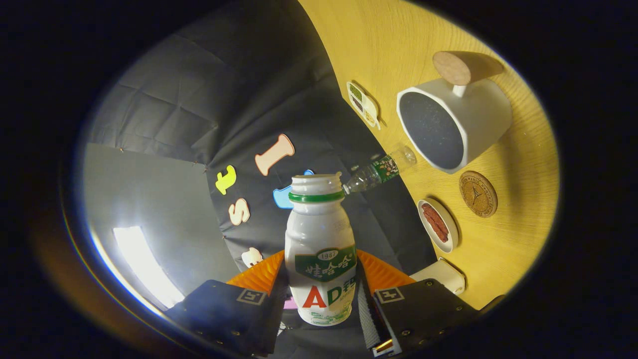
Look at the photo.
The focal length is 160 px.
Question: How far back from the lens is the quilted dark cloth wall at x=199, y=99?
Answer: The camera is 58.6 centimetres from the quilted dark cloth wall at x=199, y=99.

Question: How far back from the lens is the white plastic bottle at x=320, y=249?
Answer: The camera is 9.4 centimetres from the white plastic bottle at x=320, y=249.

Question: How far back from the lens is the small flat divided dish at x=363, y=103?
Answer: The camera is 47.3 centimetres from the small flat divided dish at x=363, y=103.

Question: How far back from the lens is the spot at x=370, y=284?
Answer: The camera is 8.0 centimetres from the spot at x=370, y=284.

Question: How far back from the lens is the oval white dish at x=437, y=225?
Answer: The camera is 37.8 centimetres from the oval white dish at x=437, y=225.

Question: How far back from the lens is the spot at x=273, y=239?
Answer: The camera is 88.6 centimetres from the spot at x=273, y=239.

